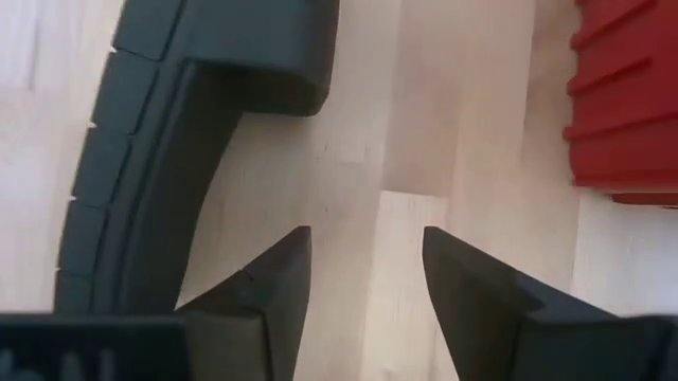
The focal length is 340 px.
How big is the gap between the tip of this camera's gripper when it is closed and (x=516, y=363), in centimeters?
5.4

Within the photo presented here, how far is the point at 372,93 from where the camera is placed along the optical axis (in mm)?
225

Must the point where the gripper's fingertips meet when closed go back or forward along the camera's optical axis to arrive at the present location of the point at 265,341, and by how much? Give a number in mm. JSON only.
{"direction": "back", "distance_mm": 52}

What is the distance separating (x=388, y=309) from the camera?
222mm

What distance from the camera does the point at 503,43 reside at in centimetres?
23.6

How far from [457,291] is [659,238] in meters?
0.26

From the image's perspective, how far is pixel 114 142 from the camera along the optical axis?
112mm

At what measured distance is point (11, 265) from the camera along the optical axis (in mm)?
200

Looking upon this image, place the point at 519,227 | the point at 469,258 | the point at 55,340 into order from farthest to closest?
the point at 519,227 > the point at 469,258 > the point at 55,340

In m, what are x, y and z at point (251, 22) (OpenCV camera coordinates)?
(-0.029, -0.055, 0.113)

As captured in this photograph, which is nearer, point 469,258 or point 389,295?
point 469,258

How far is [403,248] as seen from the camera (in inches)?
8.83

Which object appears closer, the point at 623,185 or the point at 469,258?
the point at 469,258

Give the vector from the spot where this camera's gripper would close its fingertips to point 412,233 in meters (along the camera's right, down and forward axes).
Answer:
(0.037, 0.011, 0.116)

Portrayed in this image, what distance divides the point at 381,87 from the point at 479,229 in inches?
4.55

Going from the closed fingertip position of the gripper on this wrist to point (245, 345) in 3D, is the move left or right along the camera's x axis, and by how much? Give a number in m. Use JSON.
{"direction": "left", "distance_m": 0.024}

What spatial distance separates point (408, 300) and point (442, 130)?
0.12m

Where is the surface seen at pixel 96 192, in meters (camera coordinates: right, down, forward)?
(-0.082, 0.001, 0.114)

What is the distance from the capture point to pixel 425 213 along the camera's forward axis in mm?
227

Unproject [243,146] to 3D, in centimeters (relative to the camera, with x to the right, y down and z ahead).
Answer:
(-6.1, -2.7, 21.5)

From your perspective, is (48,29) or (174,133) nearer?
(174,133)

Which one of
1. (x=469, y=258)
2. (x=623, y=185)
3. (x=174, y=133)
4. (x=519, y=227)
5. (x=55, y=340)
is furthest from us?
(x=519, y=227)

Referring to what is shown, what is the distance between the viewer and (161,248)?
14.1 cm

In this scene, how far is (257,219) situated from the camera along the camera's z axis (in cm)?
21.5

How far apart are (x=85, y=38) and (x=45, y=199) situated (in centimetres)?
10.1

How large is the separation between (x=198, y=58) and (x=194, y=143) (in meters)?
0.04

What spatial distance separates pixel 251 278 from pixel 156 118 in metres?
0.07
